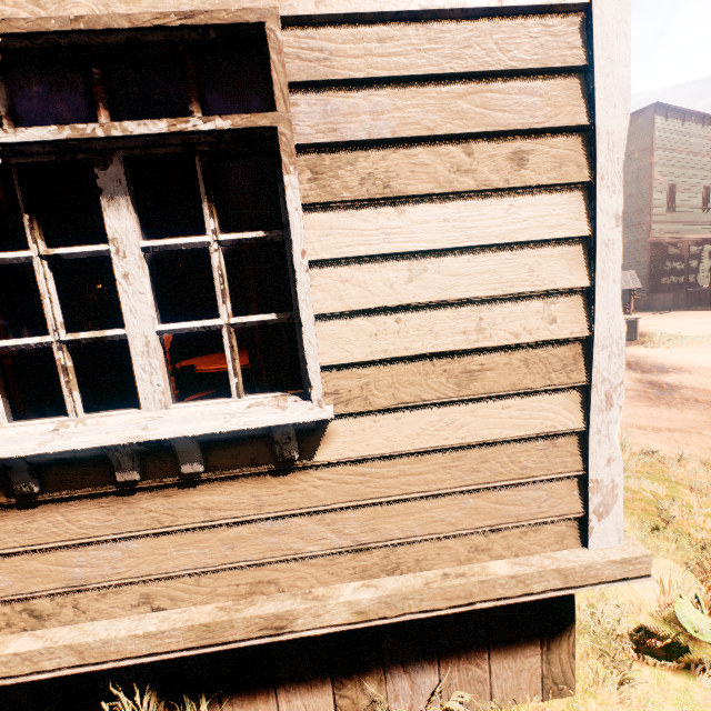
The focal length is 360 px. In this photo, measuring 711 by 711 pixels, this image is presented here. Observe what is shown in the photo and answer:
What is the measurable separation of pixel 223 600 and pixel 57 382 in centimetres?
122

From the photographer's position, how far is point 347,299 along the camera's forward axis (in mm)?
1453

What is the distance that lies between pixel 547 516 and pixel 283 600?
127 centimetres

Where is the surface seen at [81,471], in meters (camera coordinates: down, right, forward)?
(0.48, -1.13, 1.47)

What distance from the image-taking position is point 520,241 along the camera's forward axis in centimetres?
147

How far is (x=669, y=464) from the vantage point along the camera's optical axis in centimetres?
410

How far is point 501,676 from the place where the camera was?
1.94m

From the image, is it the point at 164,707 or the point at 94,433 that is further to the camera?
the point at 164,707

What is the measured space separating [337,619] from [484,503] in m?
0.83

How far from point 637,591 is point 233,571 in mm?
2925

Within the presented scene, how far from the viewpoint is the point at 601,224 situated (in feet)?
4.84

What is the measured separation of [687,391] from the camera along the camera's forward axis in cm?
673

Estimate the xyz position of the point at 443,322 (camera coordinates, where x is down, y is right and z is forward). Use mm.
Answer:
(-139, 375, 1510)

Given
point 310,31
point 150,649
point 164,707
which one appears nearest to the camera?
point 310,31

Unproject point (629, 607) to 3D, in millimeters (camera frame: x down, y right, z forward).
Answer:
(1756, 1911, 2480)

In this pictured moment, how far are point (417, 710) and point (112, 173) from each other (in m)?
2.96

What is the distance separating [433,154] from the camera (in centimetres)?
141

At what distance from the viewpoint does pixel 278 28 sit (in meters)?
1.26

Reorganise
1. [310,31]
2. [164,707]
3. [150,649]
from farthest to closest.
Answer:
[164,707] → [150,649] → [310,31]

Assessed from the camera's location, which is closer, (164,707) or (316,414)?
(316,414)

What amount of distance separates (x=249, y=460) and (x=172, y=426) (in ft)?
1.11

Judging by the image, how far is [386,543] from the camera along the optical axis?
163 centimetres
